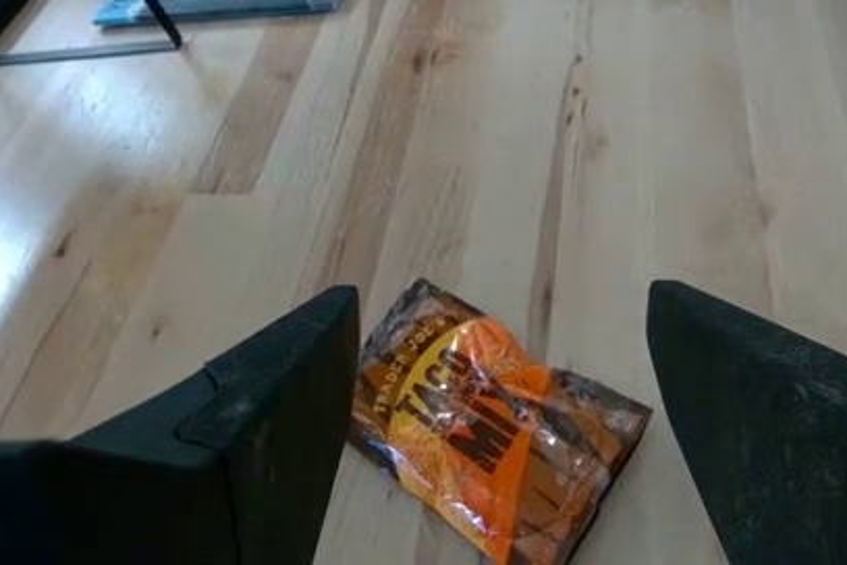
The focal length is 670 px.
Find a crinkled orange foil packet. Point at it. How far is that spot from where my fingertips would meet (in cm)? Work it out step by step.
Where the fingertips would meet: pixel (496, 314), depth ≈ 11.0 cm
Crinkled orange foil packet: pixel (501, 433), depth ≈ 25.2 cm
Ahead = object depth − fingertip depth = 25.2 − 11.0 = 14.2 cm
Right of the fingertips ≈ 1.5 cm
Down from the fingertips ≈ 7.0 cm
Straight-line distance = √(ahead² + right² + down²) = √(14.2² + 1.5² + 7.0²) = 15.9 cm
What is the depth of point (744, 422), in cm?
7.8
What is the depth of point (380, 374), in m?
0.292
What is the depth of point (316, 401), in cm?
8.3
